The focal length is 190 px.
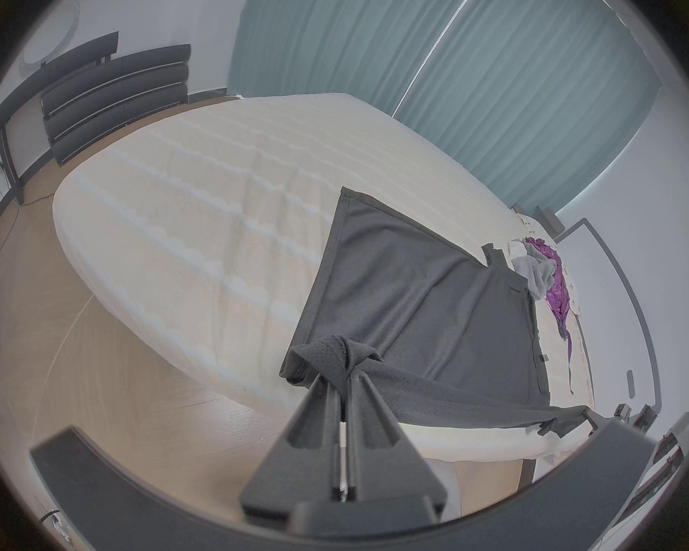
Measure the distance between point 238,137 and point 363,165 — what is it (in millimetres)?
272

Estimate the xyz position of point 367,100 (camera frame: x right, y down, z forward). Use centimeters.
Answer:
(17.9, -138.1, 121.5)

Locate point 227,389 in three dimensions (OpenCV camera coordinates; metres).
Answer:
(-0.111, 0.109, 0.152)

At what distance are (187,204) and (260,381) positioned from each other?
220 millimetres

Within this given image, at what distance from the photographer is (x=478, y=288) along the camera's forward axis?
33.8 cm

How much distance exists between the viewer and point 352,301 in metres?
0.216

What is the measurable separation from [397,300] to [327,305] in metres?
0.095

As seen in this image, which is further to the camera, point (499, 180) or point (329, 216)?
point (499, 180)

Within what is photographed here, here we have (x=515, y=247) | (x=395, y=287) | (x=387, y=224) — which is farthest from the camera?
(x=515, y=247)

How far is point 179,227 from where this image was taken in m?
0.175

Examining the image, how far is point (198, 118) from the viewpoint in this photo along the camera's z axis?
287 mm

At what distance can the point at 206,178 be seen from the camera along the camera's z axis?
222 millimetres

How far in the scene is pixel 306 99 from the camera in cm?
59.1

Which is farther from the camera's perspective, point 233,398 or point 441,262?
point 441,262

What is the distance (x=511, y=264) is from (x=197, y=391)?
1.006m

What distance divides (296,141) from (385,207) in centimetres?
24.5

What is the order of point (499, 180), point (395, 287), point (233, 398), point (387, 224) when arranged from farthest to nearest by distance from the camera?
1. point (499, 180)
2. point (387, 224)
3. point (395, 287)
4. point (233, 398)

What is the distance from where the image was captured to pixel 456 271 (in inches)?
13.18

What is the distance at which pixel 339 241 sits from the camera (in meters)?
0.253

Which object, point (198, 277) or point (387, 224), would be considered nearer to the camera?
point (198, 277)

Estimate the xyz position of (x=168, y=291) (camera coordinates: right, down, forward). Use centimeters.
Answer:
(-16.6, 1.6, 14.6)

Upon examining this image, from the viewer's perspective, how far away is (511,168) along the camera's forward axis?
1173mm

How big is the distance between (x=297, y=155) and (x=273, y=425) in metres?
0.652
